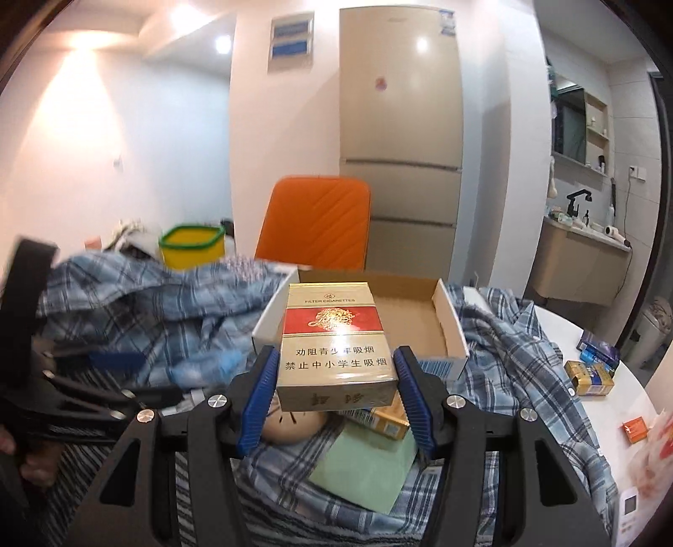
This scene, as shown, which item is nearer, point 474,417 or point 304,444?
point 474,417

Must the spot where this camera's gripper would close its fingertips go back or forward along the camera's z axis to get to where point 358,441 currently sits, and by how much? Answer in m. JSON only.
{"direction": "forward", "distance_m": 0.062}

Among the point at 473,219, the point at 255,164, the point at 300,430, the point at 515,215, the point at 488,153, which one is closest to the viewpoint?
the point at 300,430

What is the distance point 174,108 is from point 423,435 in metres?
3.408

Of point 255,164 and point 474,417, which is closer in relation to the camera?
point 474,417

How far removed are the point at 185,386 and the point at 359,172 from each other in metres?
1.008

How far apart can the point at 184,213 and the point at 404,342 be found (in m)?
3.226

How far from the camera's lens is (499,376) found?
251mm

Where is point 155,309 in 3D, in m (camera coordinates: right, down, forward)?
(-0.230, 0.033, 0.271)

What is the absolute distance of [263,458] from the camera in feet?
0.572

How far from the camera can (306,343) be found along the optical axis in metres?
0.129

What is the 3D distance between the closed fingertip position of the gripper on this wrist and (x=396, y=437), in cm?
11.6

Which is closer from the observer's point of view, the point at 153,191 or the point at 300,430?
the point at 300,430

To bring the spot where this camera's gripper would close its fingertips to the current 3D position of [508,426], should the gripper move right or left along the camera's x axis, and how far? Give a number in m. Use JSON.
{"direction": "right", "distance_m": 0.055}

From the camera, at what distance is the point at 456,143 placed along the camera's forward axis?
0.857 meters

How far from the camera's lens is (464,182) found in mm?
1366

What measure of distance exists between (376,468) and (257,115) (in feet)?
6.214

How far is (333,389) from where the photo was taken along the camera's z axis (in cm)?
10.8

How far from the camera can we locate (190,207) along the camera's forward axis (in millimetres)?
2777

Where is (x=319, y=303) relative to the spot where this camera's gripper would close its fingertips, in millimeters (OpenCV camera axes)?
(-11, -25, 29)

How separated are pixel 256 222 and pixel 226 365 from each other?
1737 mm

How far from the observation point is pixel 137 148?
179.7 cm

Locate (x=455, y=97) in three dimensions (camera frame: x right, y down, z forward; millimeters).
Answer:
(485, -759, 765)

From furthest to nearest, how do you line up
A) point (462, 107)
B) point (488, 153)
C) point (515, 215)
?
point (488, 153) → point (515, 215) → point (462, 107)

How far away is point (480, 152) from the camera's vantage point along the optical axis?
1244 millimetres

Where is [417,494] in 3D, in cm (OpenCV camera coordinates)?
(6.6, 16.9, 14.8)
